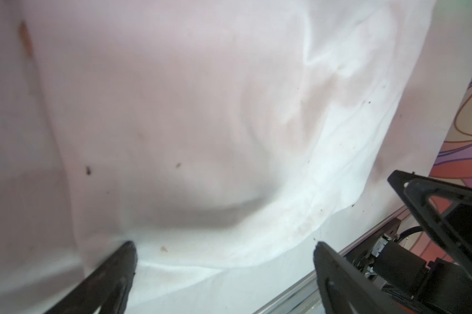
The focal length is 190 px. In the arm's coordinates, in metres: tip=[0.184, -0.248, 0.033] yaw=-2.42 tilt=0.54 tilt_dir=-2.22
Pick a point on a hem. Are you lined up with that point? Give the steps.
Hem: at (61, 136)
Spot straight below the gripper: (200, 224)
Offset right in the image ≈ -0.052 m
Offset up in the image ≈ 0.060 m
Image right, in the arm's axes = (cos(yaw), sin(yaw)) = (cos(-2.42), sin(-2.42)) = (-0.751, -0.661)
Image up, in the arm's axes = (-sin(yaw), cos(yaw)) = (0.661, -0.751)
Move = offset right × image right + offset up × image up = -0.052 × (-0.751, -0.661) + 0.060 × (0.661, -0.751) = (0.079, -0.011) m
Goal = tip + move = (0.184, -0.248) + (0.079, -0.011) = (0.263, -0.259) m
Length of the move = √(0.079² + (-0.011)²) = 0.080 m
Lined up (within 0.02 m)? 0.080 ≥ 0.02, so no
